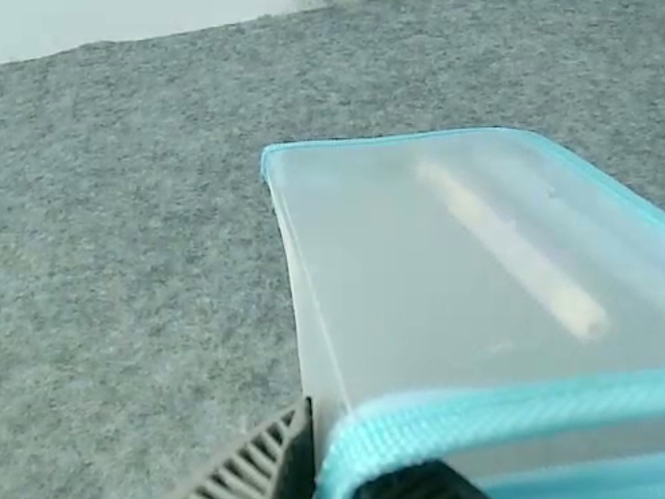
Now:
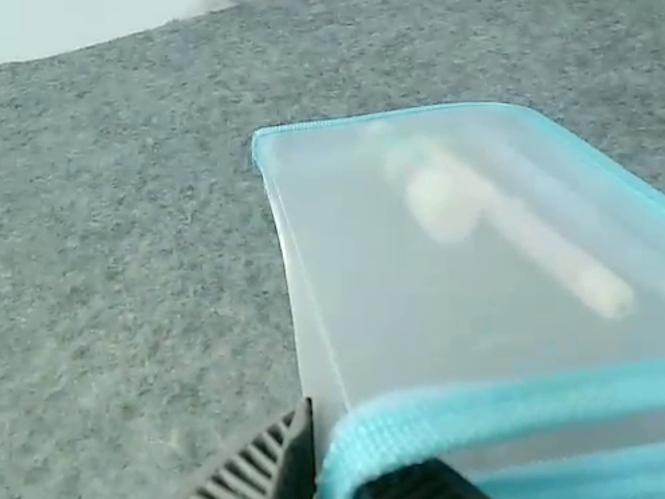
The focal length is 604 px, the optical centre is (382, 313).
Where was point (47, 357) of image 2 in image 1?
[125, 331]
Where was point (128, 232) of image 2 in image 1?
[209, 218]
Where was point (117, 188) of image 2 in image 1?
[201, 174]
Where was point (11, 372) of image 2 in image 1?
[90, 341]
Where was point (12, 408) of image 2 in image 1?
[89, 376]
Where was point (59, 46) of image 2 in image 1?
[154, 29]
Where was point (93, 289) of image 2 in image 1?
[173, 269]
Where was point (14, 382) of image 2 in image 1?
[92, 351]
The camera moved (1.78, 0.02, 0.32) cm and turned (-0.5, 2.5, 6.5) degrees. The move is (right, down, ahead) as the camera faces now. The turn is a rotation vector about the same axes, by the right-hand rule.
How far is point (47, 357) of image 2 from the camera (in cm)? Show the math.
Same point in image 1: (125, 331)
Lens distortion: small
With the camera's turn undone = (125, 331) rotated by (0.5, -2.5, -6.5) degrees = (97, 357)
Parallax in x = 97 - 47 = 50 px
Pixels from centre = 97 - 382 = -285 px
Depth = (focal length * move right - pixels from centre * move ahead) / parallax = (604 * 1.78 - (-285) * 0.32) / 50 = (1075.12 - (-91.2)) / 50 = 1166.32 / 50 = 23.3 cm
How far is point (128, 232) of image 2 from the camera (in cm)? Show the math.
Same point in image 1: (209, 218)
Lens distortion: small
With the camera's turn undone = (209, 218) rotated by (0.5, -2.5, -6.5) degrees = (170, 233)
Parallax in x = 170 - 128 = 42 px
Pixels from centre = 170 - 382 = -212 px
Depth = (focal length * move right - pixels from centre * move ahead) / parallax = (604 * 1.78 - (-212) * 0.32) / 42 = (1075.12 - (-67.84)) / 42 = 1142.96 / 42 = 27.2 cm
